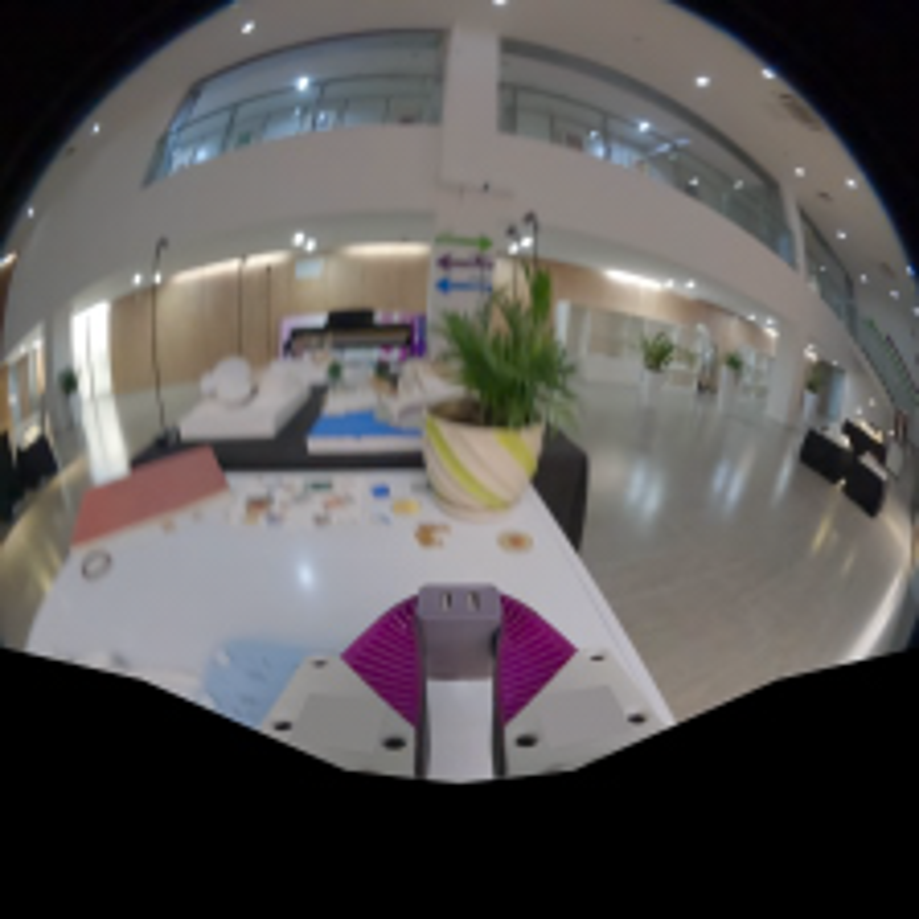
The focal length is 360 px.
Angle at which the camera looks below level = 23 degrees
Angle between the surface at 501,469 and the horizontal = 81 degrees
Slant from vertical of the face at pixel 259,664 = 88 degrees
